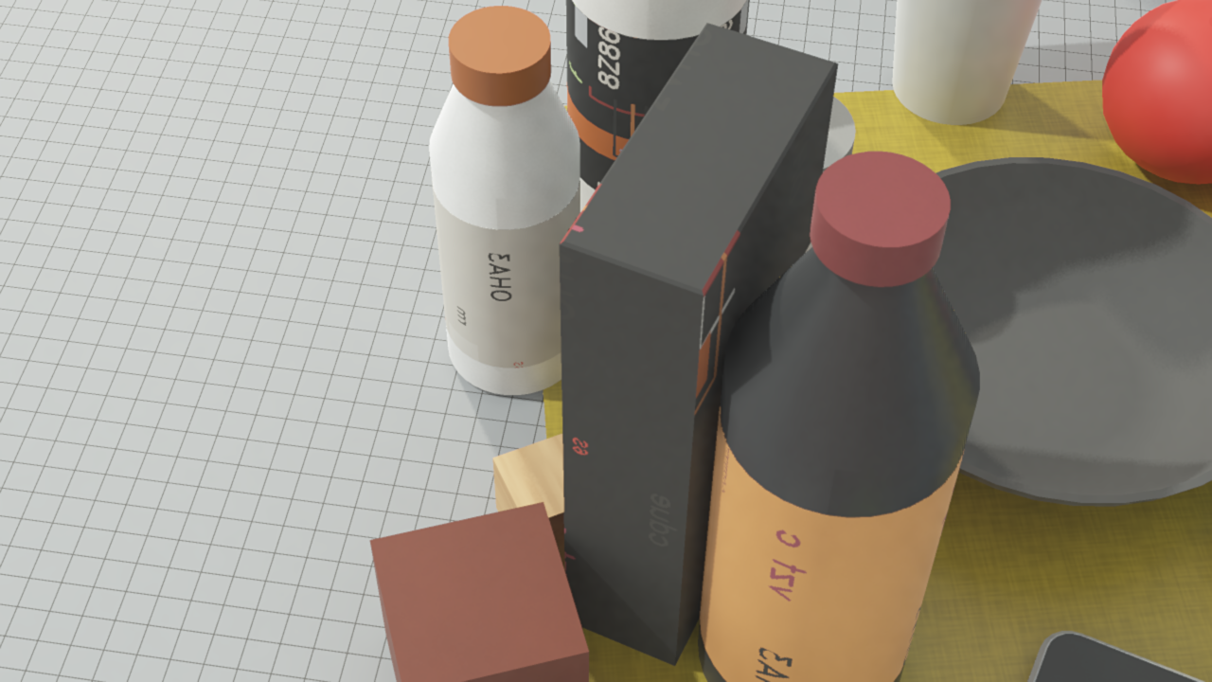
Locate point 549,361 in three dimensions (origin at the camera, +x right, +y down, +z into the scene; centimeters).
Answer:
(-1.9, 0.7, 60.3)

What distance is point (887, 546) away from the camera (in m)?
0.450

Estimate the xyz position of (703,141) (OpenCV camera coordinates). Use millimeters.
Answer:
(24, -50, 442)

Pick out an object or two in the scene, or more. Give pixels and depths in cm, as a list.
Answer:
- box (673, 319): 42.1 cm

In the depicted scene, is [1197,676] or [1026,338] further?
[1026,338]

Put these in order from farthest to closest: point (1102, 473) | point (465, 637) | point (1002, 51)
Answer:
point (1002, 51) > point (1102, 473) > point (465, 637)

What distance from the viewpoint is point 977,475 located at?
0.547 meters

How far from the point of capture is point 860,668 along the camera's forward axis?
0.498 m

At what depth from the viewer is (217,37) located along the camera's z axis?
2.398 ft

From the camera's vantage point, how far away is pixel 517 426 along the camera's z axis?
1.982 ft

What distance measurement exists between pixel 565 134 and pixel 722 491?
134 mm

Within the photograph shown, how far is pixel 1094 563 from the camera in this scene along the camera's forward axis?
0.569 metres

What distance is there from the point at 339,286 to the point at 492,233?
4.53 inches

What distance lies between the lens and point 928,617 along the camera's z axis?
0.556 m

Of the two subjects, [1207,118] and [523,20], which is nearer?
[523,20]

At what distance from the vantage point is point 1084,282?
2.089 feet

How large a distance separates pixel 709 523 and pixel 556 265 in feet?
0.374

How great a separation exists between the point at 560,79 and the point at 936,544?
1.008ft
